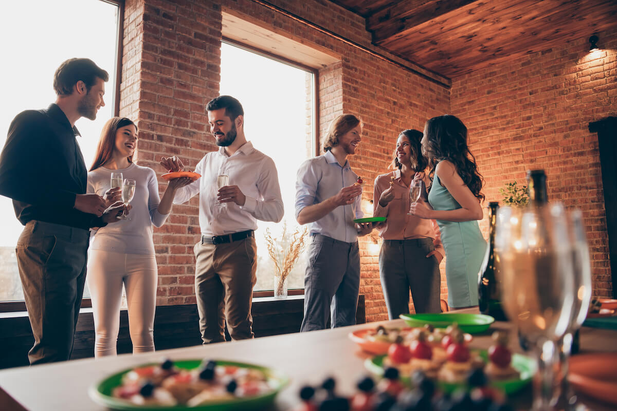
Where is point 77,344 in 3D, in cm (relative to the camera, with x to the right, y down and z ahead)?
(-139, 84, 265)

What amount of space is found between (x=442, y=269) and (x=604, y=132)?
7.77ft

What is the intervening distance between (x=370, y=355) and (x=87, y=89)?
1937 millimetres

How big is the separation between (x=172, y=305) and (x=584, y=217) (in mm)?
4626

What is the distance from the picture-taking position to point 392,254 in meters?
2.52

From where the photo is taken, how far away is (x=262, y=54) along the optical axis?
181 inches

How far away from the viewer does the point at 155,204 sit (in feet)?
8.04

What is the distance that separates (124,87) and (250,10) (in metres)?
1.39

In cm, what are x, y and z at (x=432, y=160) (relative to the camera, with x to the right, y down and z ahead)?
(64, -23, 228)

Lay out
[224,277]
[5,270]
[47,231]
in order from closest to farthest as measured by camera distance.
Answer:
[47,231] < [224,277] < [5,270]

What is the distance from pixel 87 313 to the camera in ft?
8.90

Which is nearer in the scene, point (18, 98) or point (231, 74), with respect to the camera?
point (18, 98)

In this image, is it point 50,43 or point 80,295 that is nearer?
point 80,295

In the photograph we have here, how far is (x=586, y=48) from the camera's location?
5164mm

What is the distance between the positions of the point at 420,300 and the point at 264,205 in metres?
1.03

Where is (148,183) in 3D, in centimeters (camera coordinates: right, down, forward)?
(-89, -12, 244)

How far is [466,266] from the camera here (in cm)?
192

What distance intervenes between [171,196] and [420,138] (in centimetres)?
157

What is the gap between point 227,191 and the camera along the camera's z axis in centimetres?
213

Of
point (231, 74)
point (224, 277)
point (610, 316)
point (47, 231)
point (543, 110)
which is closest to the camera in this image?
point (610, 316)

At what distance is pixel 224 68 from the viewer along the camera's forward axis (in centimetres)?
424

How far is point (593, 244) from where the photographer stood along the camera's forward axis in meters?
4.97

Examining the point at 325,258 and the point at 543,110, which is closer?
the point at 325,258
